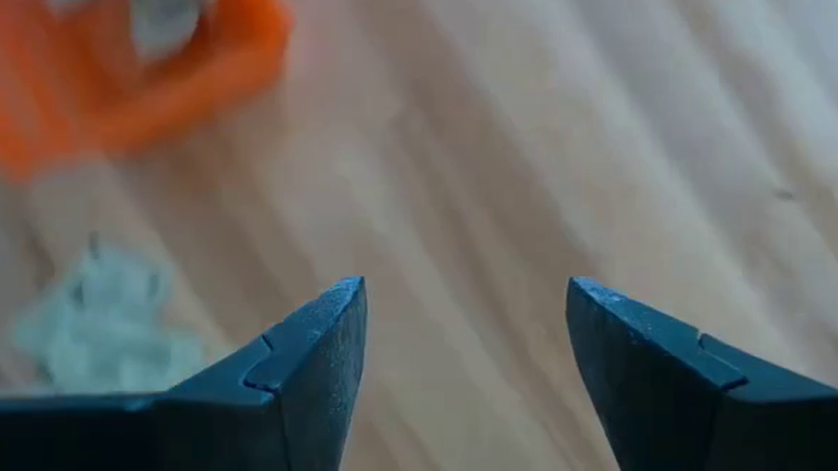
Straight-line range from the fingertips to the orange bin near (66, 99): 19.6 cm.
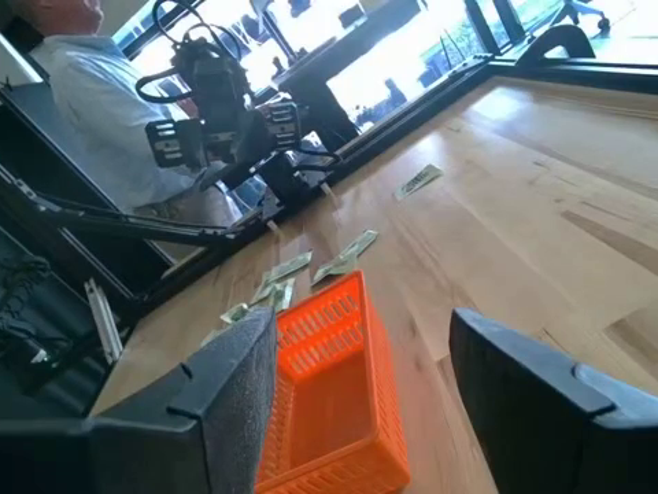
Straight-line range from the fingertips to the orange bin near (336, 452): 13.0 cm.
